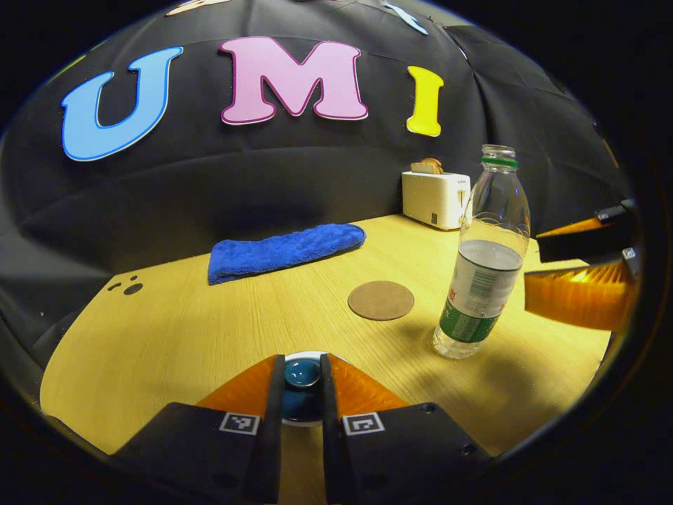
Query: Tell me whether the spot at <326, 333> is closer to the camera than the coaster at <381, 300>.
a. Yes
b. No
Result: a.
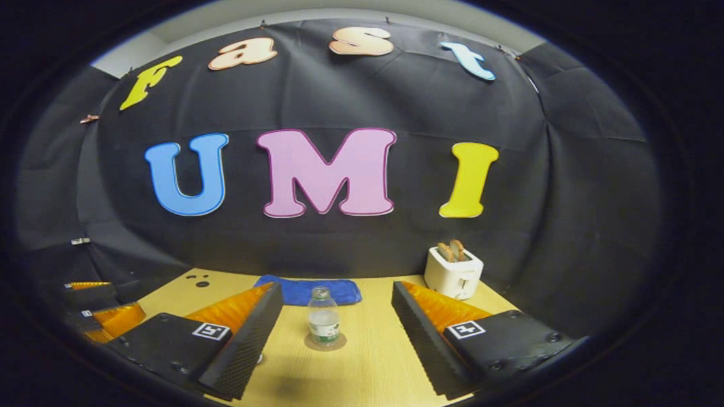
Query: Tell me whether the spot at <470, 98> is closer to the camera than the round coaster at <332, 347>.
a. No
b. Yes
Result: a.
